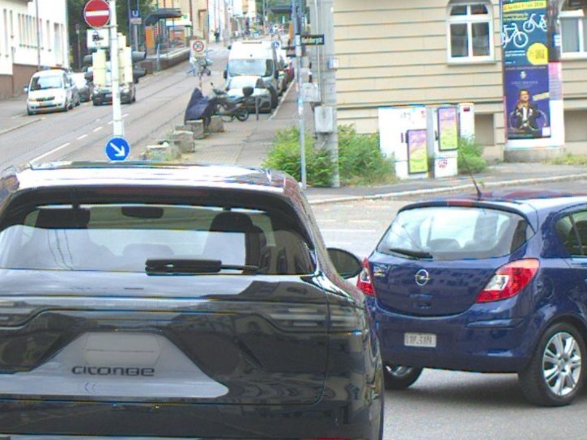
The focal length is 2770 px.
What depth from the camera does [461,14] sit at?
68182 millimetres

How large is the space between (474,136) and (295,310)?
157 ft

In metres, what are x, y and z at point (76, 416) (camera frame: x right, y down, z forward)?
(-0.82, 0.74, 10.46)

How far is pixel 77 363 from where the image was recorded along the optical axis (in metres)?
10.3

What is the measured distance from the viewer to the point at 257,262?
10.7 metres

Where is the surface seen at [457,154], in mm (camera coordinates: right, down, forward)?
(3403, -1344, 57806)

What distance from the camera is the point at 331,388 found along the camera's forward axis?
1057cm

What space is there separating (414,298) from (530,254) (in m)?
0.86

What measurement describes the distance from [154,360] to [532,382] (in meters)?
8.82

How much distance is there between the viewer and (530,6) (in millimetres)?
64106

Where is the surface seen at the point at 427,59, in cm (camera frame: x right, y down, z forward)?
(328, -391, 6826)

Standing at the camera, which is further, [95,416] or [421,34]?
[421,34]

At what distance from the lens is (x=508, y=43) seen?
68.9 metres

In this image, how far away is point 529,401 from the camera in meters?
19.7

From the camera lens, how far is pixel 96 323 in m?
10.6

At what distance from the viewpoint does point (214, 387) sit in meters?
10.5

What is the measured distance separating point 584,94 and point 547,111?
1002 millimetres

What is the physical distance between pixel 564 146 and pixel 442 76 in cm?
532

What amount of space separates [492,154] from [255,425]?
48614 millimetres
